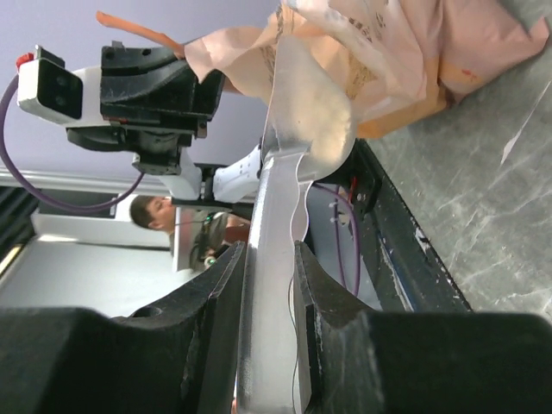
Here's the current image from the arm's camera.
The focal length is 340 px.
Identify whichever of the spot at (158, 130) and the spot at (154, 247) lies farther from the camera. -> The spot at (154, 247)
Camera-to-spot at (441, 184) range? (Unit: cm) No need to be exact. -> 32 centimetres
How do the spot at (289, 340) and the spot at (302, 199) compare, which is closer to the camera? -> The spot at (289, 340)
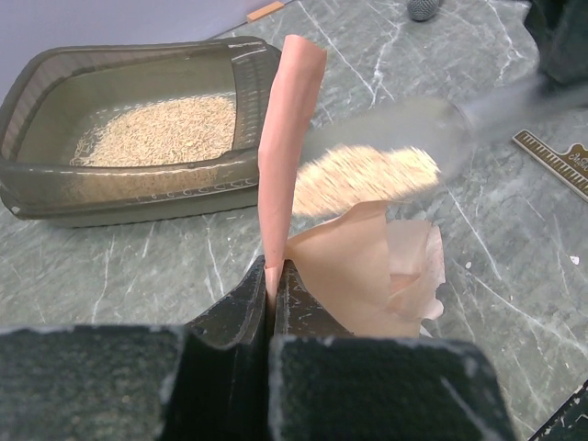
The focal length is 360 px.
Identify whichever of the spot at (571, 301) and the spot at (511, 73) lies farther from the camera. -> The spot at (511, 73)
Camera-to-spot at (231, 129) range? (Unit: cm) No need to be exact. -> 51 centimetres
How do the spot at (386, 77) and the spot at (76, 370) compare, which is closer to the camera? -> The spot at (76, 370)
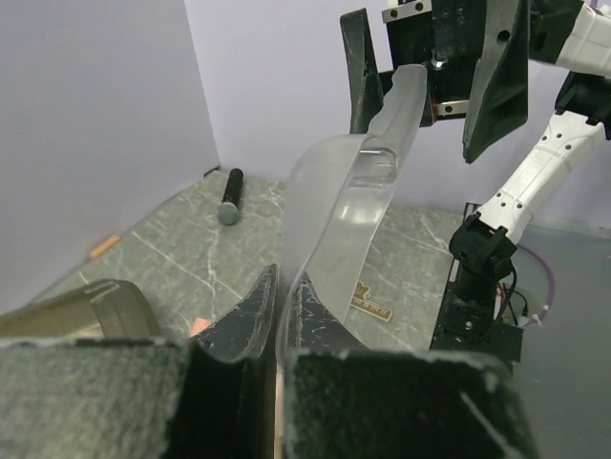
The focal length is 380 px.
Identify whichever of the spot at (565, 378) and the spot at (67, 59) lies farther from the camera. -> The spot at (67, 59)
Camera-to-spot at (557, 343) range? (Unit: cm) No need to be exact. -> 56 centimetres
How do the spot at (466, 192) and the spot at (287, 162) compare, which is closer to the camera? -> The spot at (466, 192)
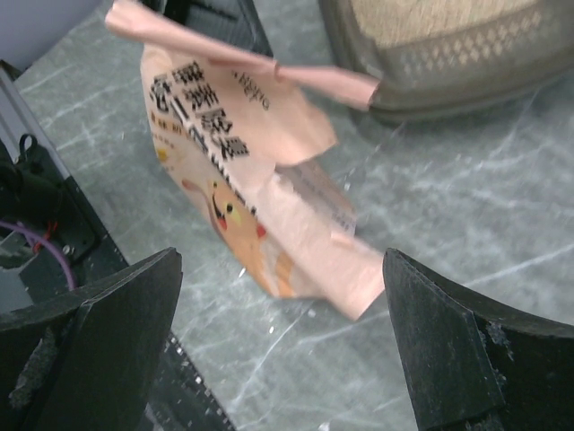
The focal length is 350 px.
Identify whichever of the spot at (232, 74) and the spot at (358, 141) lies farther from the camera. -> The spot at (358, 141)
Camera-to-spot at (30, 50) range? (Unit: cm) No need to be exact. -> 59 centimetres
How do the spot at (72, 179) and the spot at (475, 356) compare, which is closer to the camera? -> The spot at (475, 356)
